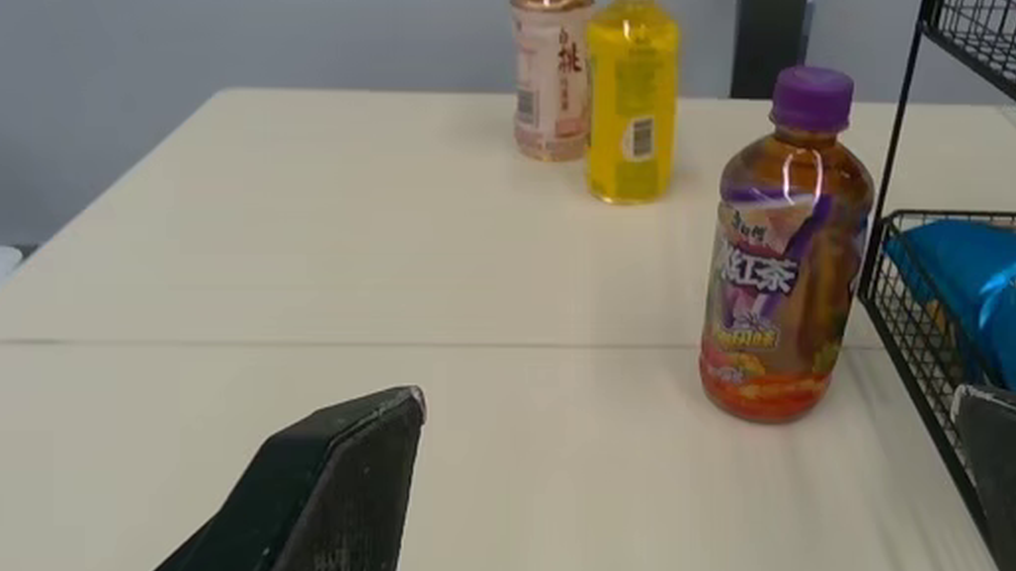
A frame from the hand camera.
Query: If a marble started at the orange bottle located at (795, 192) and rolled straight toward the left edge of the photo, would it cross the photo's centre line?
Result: yes
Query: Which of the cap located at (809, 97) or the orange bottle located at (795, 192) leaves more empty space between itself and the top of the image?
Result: the orange bottle
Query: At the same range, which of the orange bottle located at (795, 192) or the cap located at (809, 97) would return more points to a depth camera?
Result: the orange bottle
